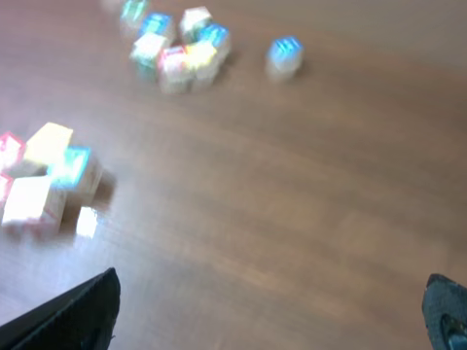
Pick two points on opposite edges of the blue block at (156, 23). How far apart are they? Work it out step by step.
True size ≈ 3.7 cm
Opposite edges: (142, 24), (170, 23)
Size in pixels = √((170 − 142)² + (24 − 23)²) = 28 px
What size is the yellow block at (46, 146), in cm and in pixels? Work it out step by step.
True size ≈ 3.8 cm
Opposite edges: (41, 164), (54, 124)
Size in pixels = √((54 − 41)² + (164 − 124)²) = 42 px
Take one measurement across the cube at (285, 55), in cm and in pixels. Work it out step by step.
True size ≈ 5.4 cm
Opposite edges: (285, 37), (285, 79)
Size in pixels = 79 − 37 = 42 px
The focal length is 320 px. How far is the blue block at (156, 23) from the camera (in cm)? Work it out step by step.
Depth = focal length × true size ÷ size in pixels = 320 × 3.7 ÷ 28 = 42.3 cm
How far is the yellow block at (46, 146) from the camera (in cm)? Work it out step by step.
Depth = focal length × true size ÷ size in pixels = 320 × 3.8 ÷ 42 = 29.0 cm
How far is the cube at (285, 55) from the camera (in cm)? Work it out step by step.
Depth = focal length × true size ÷ size in pixels = 320 × 5.4 ÷ 42 = 41.1 cm
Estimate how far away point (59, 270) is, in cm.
24.2
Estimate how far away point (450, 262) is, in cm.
26.2
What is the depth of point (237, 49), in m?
0.428
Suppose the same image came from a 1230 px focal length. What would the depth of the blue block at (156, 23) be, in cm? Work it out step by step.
Depth = focal length × true size ÷ size in pixels = 1230 × 3.7 ÷ 28 = 162.5 cm
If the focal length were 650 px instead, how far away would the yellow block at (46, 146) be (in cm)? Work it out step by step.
Depth = focal length × true size ÷ size in pixels = 650 × 3.8 ÷ 42 = 58.8 cm
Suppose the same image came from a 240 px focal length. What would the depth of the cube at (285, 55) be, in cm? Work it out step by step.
Depth = focal length × true size ÷ size in pixels = 240 × 5.4 ÷ 42 = 30.9 cm
